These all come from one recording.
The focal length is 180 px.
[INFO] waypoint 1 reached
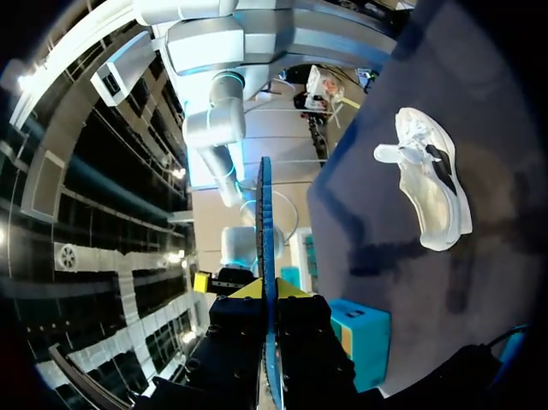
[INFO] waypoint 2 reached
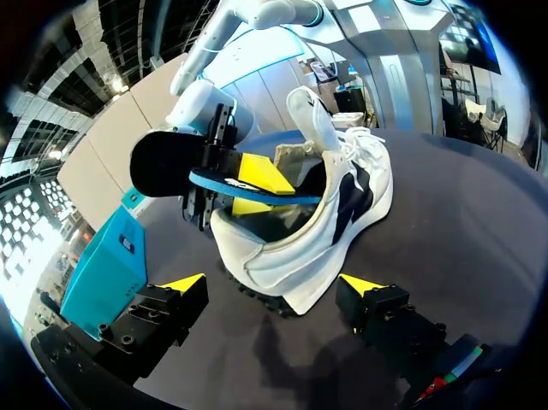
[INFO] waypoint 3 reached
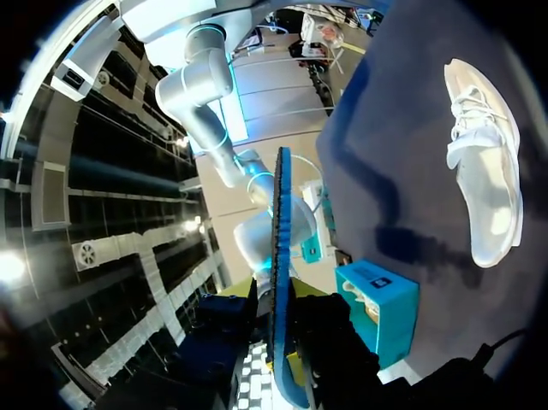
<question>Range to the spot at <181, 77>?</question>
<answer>approx. 0.29 m</answer>
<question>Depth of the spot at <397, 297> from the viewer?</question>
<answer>approx. 0.33 m</answer>
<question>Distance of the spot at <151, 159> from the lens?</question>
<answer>approx. 4.49 m</answer>
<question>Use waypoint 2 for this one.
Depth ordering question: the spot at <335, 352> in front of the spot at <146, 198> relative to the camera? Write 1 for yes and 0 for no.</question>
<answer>1</answer>
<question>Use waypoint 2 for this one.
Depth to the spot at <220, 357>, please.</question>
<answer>approx. 0.15 m</answer>
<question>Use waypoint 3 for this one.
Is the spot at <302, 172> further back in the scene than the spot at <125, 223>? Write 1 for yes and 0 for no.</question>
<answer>0</answer>
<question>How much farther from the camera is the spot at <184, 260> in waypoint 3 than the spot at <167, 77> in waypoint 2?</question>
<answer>4.16 m</answer>
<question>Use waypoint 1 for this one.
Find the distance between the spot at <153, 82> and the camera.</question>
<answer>approx. 3.47 m</answer>
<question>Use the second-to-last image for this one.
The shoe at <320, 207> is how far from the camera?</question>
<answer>approx. 0.14 m</answer>
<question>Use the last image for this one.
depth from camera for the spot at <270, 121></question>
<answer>approx. 2.09 m</answer>
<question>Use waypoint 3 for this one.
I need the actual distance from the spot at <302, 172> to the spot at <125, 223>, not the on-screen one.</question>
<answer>approx. 4.23 m</answer>
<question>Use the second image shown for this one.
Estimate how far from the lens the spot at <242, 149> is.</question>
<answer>approx. 0.68 m</answer>
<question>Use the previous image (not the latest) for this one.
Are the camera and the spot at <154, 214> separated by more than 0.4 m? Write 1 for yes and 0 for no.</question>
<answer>1</answer>
